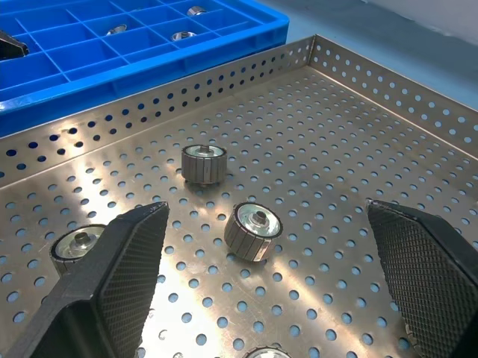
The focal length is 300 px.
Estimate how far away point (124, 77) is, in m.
0.27
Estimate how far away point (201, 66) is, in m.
0.32
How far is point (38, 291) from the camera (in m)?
0.19
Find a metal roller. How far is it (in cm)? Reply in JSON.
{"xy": [252, 231], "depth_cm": 19.3}
